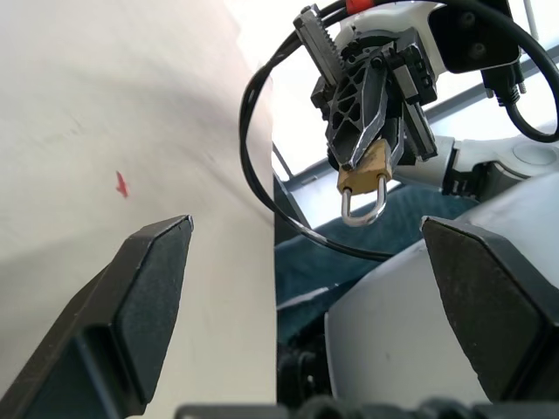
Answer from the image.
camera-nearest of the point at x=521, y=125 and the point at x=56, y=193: the point at x=56, y=193
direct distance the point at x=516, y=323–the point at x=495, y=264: 1.2 centimetres
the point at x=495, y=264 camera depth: 7.2 centimetres
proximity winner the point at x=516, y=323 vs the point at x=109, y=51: the point at x=516, y=323
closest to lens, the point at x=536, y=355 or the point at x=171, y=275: the point at x=536, y=355
